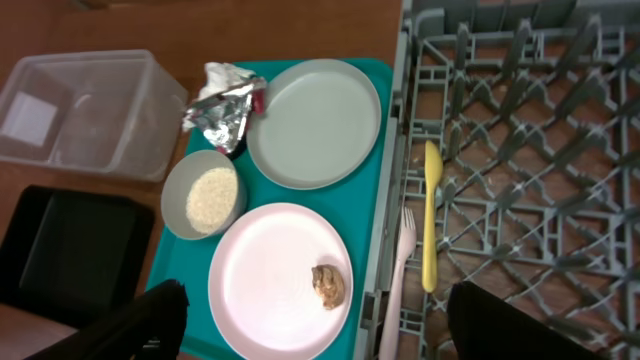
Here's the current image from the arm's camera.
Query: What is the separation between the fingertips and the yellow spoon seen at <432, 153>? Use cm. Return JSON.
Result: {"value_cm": 28.8}
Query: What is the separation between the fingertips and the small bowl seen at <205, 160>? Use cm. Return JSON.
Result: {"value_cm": 39.2}
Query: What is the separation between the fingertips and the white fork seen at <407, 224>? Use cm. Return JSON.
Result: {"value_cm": 26.5}
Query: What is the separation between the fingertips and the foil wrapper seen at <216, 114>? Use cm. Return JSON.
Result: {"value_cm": 40.9}
